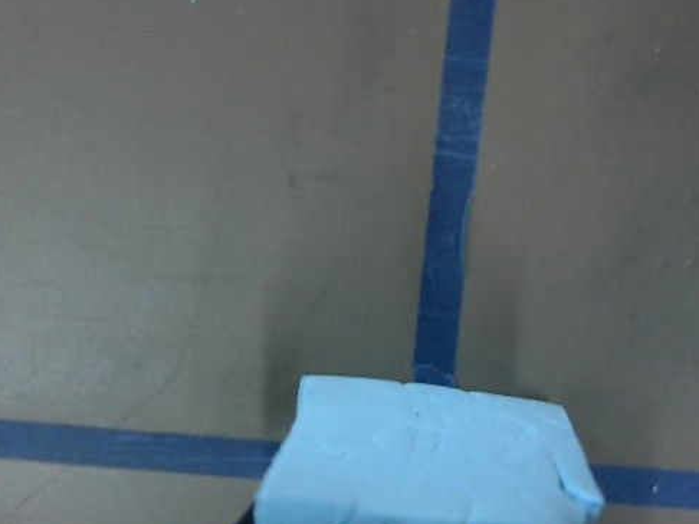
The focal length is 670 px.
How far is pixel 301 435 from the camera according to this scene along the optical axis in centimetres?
13.8

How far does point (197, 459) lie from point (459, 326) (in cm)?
7.2

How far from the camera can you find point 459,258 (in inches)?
6.17

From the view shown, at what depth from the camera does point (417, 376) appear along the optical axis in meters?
0.162

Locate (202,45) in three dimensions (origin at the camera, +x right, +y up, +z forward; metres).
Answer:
(-0.033, 0.048, 0.148)

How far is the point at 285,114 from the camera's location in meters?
0.151

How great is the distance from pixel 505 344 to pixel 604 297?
0.085ft

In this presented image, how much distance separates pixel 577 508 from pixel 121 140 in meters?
0.122

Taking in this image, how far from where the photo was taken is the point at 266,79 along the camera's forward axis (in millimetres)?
150

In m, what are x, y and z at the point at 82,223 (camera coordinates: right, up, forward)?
(-0.062, 0.009, 0.156)

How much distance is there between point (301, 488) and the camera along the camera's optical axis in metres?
0.121

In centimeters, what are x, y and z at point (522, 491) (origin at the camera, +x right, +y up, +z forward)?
(3.2, -4.2, 12.4)

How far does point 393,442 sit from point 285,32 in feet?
0.300

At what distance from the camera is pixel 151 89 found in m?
0.150

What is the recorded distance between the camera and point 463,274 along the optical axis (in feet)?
0.516

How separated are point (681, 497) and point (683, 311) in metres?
0.048

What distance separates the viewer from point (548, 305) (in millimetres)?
159

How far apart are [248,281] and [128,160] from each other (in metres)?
0.039
